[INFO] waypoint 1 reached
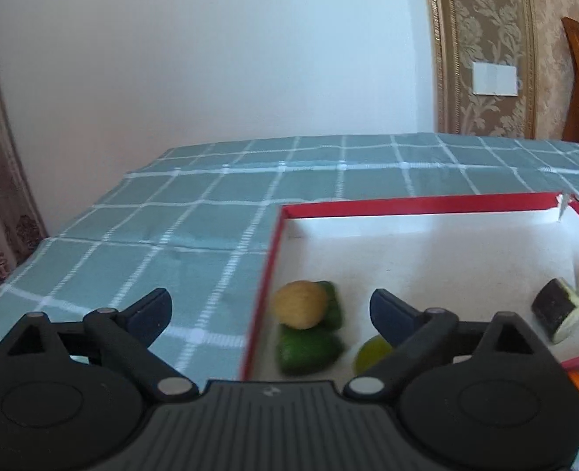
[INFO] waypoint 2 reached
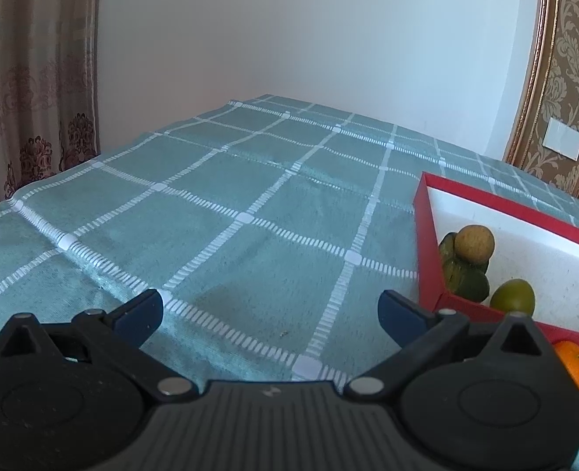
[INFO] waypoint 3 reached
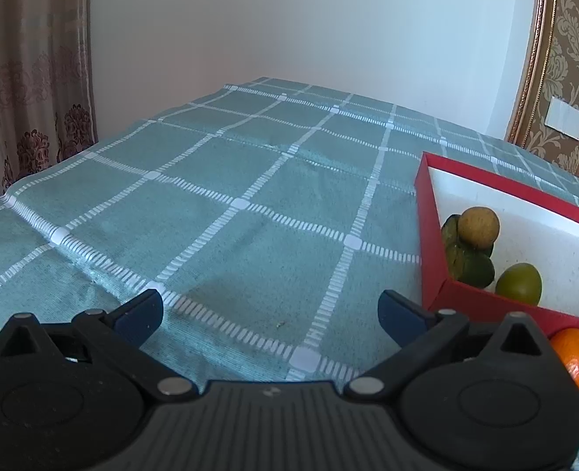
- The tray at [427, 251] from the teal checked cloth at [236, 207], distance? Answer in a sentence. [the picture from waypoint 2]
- The tray at [427, 251] and the teal checked cloth at [236, 207] sit about 15.5 cm from each other.
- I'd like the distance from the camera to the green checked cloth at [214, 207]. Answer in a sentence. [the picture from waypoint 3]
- The image puts the green checked cloth at [214, 207] at a depth of 24.2 cm.
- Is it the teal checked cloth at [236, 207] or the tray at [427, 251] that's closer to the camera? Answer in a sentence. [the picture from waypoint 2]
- Comparing how far the teal checked cloth at [236, 207] and the tray at [427, 251] are from the camera, the nearer is the tray.
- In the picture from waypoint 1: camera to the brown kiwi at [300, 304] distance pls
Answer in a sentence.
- The brown kiwi at [300, 304] is at a depth of 17.1 cm.
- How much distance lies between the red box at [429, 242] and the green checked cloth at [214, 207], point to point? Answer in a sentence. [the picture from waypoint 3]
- The segment joining the red box at [429, 242] and the green checked cloth at [214, 207] has a length of 15.7 cm.
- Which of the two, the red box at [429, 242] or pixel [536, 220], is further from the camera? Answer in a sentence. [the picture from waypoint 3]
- Between the red box at [429, 242] and pixel [536, 220], the more distant from the lens is pixel [536, 220].
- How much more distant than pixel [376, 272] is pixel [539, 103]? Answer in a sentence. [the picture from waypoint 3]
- Along the optical axis, pixel [539, 103] is offset behind pixel [376, 272] by 43.7 cm.
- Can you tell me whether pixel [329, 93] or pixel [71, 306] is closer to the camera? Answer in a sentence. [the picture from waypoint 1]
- Between pixel [329, 93] and pixel [71, 306], the one closer to the camera is pixel [71, 306].
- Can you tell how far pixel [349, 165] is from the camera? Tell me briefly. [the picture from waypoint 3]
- The distance from the camera to pixel [349, 165] is 33.0 cm.
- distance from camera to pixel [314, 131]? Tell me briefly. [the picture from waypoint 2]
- The z-distance from the camera to pixel [314, 131] is 48.2 cm.
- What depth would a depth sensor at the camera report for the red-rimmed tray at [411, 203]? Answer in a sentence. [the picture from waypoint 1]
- Measured from the camera, the red-rimmed tray at [411, 203] is 29.0 cm away.
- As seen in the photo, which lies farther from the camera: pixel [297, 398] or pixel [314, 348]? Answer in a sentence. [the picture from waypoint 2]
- Between pixel [297, 398] and pixel [314, 348], the greater distance from the camera belongs to pixel [314, 348].
